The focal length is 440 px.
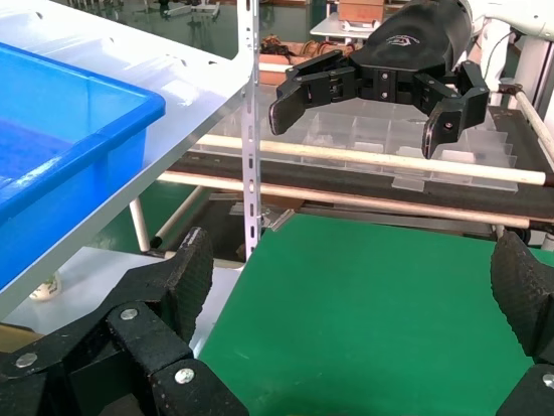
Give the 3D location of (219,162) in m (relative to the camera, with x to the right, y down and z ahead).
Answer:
(-0.134, -0.108, 1.082)

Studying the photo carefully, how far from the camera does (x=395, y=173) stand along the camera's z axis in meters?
1.016

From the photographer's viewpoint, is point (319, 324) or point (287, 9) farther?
point (287, 9)

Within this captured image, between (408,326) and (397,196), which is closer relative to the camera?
(408,326)

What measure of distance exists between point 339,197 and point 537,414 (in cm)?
92.8

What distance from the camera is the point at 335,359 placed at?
0.551 m

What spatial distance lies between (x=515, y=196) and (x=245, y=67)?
26.71 inches

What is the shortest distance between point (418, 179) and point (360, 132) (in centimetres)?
23.2

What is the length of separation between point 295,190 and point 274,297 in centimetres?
40.2

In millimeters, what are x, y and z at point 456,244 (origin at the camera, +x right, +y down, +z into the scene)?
(321, 64, 747)

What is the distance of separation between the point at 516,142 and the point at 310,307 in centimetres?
81.2

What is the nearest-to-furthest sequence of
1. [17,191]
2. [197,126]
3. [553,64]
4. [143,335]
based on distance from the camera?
[143,335] < [17,191] < [197,126] < [553,64]

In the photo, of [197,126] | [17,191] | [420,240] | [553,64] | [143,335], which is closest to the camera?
[143,335]

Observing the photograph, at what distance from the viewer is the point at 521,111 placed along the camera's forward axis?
1.297m

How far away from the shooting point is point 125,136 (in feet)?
1.126

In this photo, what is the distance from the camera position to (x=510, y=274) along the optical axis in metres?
0.134

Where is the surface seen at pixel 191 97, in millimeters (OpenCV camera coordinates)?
(-103, -136, 560)

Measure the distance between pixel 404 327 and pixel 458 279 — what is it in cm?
14.8

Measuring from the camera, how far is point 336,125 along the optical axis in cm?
119.2

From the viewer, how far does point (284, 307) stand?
629 mm

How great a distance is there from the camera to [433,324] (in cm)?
59.2

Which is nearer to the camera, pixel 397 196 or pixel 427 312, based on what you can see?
pixel 427 312

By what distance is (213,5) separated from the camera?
17.378 feet
